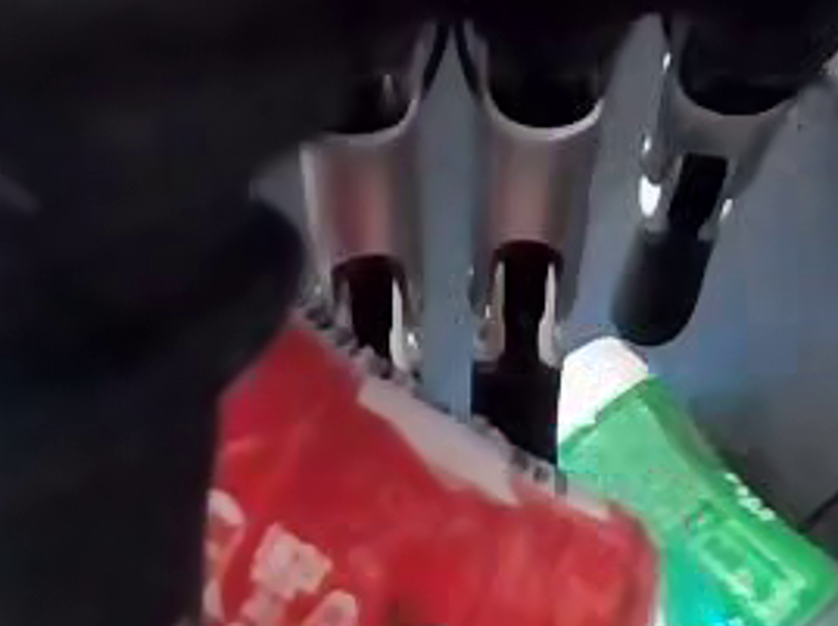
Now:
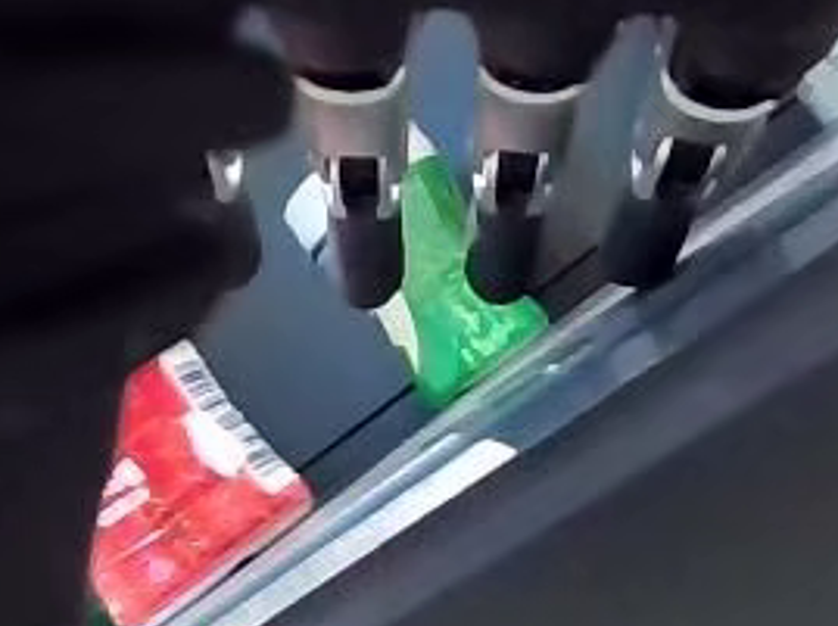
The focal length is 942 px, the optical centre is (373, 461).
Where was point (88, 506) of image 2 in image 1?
on the gripper
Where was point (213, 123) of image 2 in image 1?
on the gripper
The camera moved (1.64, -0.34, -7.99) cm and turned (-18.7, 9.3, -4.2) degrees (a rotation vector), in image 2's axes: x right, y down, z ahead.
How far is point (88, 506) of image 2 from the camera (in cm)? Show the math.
Match in image 1: it moves with the camera, so can't triangulate
Depth by eye ≈ 6.9 cm
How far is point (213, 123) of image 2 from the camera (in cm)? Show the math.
Match in image 1: it moves with the camera, so can't triangulate
Depth by eye ≈ 6.1 cm
